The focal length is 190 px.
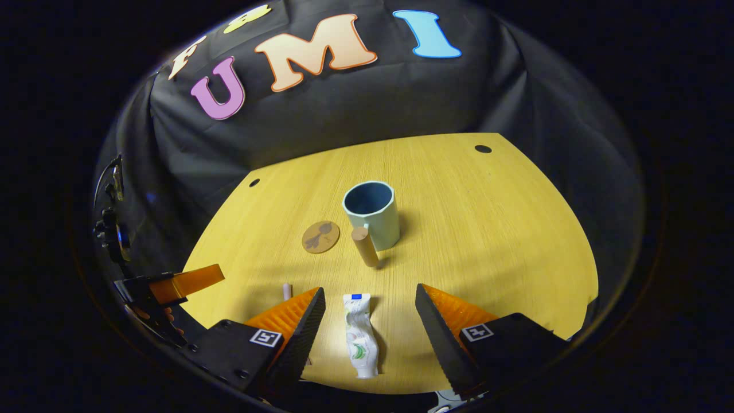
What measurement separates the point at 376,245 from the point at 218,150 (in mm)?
940

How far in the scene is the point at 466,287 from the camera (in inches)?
8.31

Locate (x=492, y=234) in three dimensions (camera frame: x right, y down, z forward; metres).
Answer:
(0.216, 0.044, 0.265)

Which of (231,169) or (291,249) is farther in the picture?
(231,169)

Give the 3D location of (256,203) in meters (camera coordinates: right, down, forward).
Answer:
(-0.358, -0.029, 0.524)

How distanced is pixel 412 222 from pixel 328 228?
16.1 centimetres

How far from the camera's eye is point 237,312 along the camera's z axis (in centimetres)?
24.2

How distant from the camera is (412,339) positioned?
0.174 metres

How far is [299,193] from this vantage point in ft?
1.635

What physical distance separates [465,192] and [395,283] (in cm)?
26.2

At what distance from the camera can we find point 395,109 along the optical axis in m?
0.551

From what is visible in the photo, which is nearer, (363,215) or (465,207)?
(363,215)

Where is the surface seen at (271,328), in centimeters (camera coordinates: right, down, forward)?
(-5.4, 7.5, 7.4)

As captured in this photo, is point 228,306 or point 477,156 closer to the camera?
point 228,306

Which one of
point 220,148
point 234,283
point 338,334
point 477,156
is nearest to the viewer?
point 338,334

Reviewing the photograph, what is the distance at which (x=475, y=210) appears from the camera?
315mm

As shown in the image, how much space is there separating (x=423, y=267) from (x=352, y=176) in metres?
0.335

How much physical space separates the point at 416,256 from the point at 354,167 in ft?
1.211

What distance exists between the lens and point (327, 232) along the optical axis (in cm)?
34.4

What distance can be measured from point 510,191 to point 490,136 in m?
0.378

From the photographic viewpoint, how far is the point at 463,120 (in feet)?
1.779

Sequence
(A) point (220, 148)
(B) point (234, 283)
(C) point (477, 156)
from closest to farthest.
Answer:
(B) point (234, 283) < (C) point (477, 156) < (A) point (220, 148)

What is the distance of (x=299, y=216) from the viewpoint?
414 millimetres
